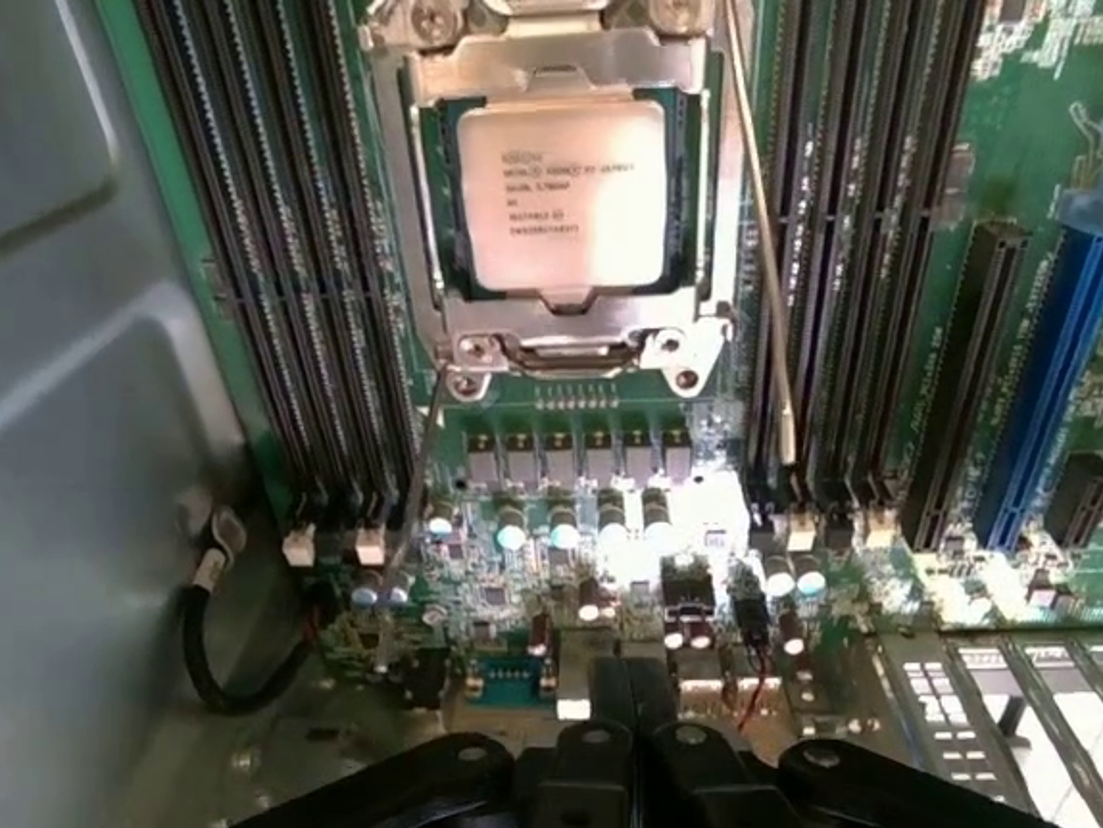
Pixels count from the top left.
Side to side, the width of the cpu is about 4.4 cm.
